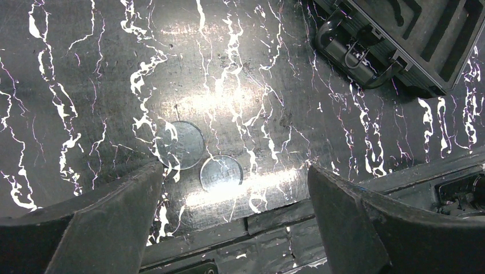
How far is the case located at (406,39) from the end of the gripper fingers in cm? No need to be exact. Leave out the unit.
38

